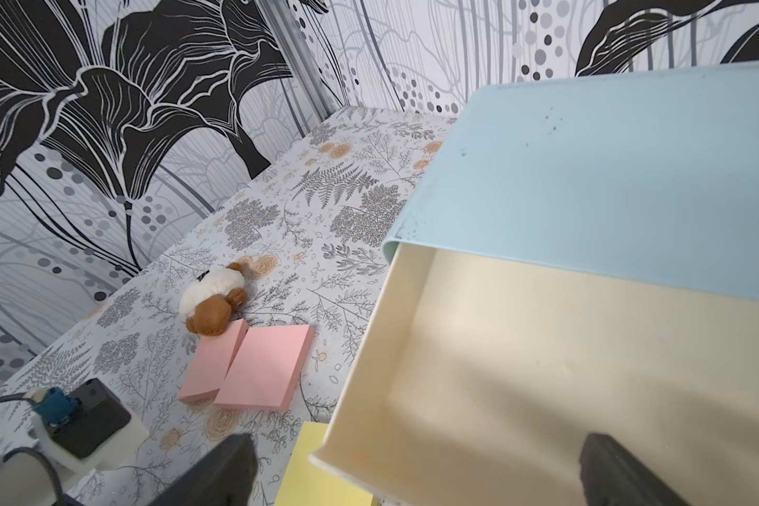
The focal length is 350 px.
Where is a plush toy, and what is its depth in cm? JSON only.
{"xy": [208, 302], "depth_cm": 39.3}
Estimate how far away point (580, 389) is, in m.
0.144
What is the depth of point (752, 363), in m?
0.132
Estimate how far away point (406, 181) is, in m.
0.481
